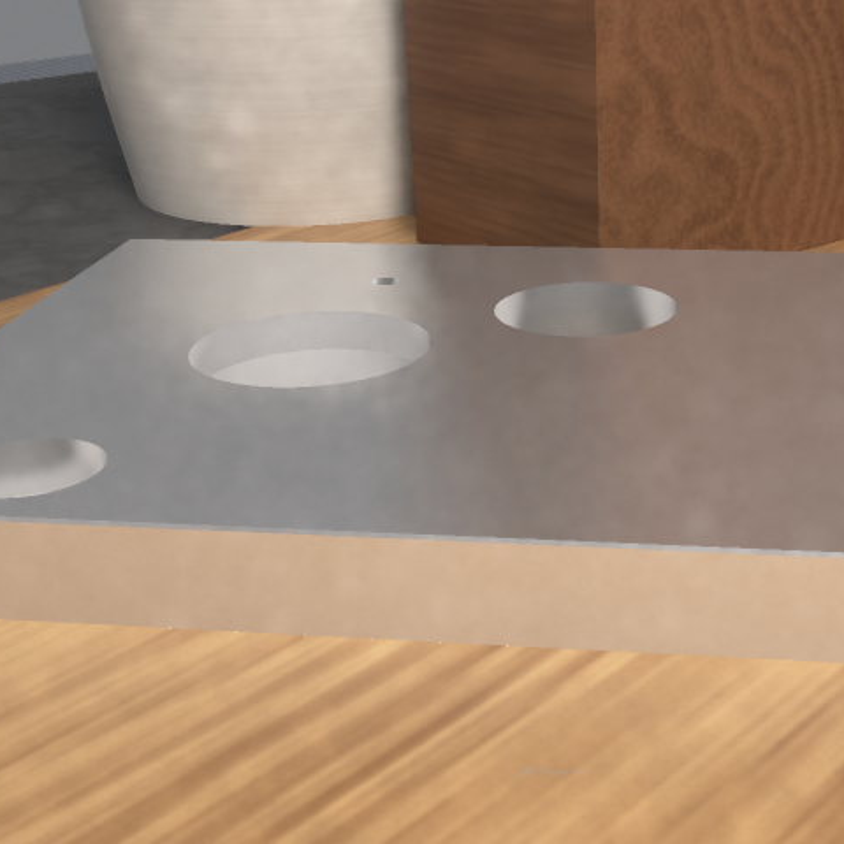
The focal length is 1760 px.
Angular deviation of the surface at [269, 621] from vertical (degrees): 0
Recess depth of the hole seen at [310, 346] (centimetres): 0.7
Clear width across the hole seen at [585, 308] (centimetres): 3.2
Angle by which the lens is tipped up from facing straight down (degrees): 69
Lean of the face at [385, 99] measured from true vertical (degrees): 10
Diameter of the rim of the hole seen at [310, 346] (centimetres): 4.0
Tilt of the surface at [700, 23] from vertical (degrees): 0
